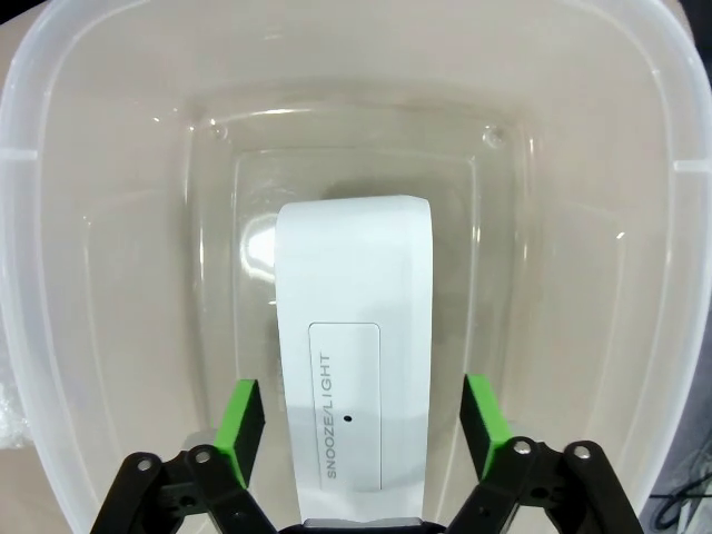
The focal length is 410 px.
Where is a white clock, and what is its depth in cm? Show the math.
Location: (356, 289)
Edge pixels: (280, 358), (429, 358)
Span in the image = 429 - 280 = 149 px
Real span: about 4.6 cm
Distance = focal length * real span / span in the image = 410 * 4.6 / 149 = 12.7 cm
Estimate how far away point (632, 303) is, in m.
0.115
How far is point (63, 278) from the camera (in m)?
0.113
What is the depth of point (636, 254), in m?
0.111
